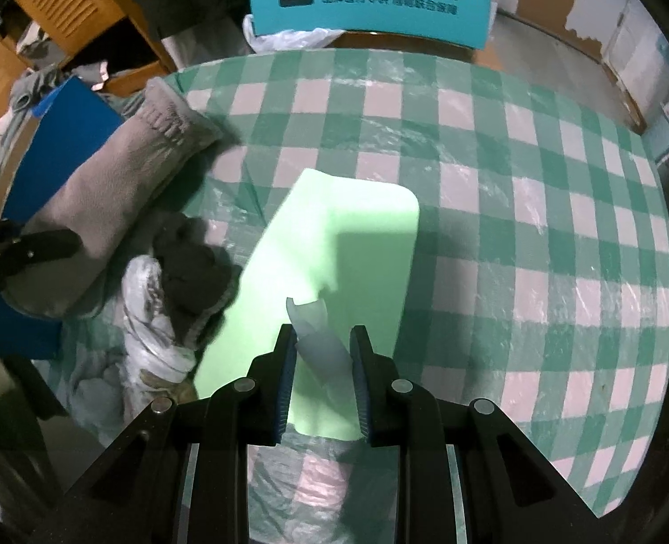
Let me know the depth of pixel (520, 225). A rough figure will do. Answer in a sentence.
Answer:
In this image, the depth of pixel (520, 225) is roughly 16 centimeters.
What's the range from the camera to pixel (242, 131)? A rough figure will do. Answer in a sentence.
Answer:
Seen from the camera, pixel (242, 131) lies at a depth of 20 centimeters.
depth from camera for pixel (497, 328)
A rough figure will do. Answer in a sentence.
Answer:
From the viewpoint of this photo, pixel (497, 328) is 15 centimeters away.
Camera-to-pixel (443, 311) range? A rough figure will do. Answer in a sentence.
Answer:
Pixel (443, 311) appears at a camera distance of 16 centimeters.
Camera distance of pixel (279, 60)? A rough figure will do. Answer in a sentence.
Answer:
Judging by eye, pixel (279, 60) is 20 centimeters from the camera.
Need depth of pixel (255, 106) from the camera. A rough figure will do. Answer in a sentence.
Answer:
From where the picture was taken, pixel (255, 106) is about 20 centimeters away.
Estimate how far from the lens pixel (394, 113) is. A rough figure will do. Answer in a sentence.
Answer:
The distance from the camera to pixel (394, 113) is 18 centimeters.
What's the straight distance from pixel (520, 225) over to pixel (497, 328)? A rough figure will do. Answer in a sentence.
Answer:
The Euclidean distance from pixel (520, 225) to pixel (497, 328) measures 8 centimeters.
